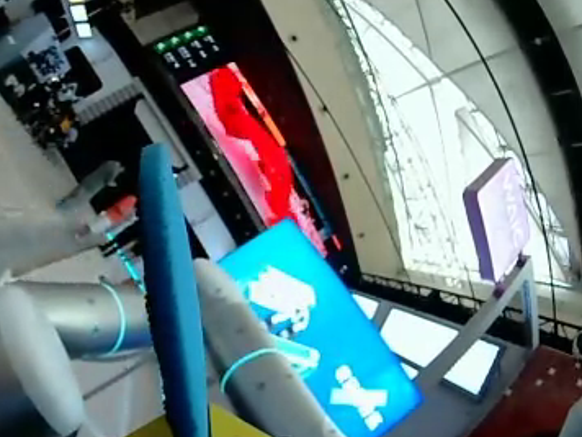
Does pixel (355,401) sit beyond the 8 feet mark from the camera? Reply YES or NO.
NO
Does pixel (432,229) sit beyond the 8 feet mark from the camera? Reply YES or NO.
YES
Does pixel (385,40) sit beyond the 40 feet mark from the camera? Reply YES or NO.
NO
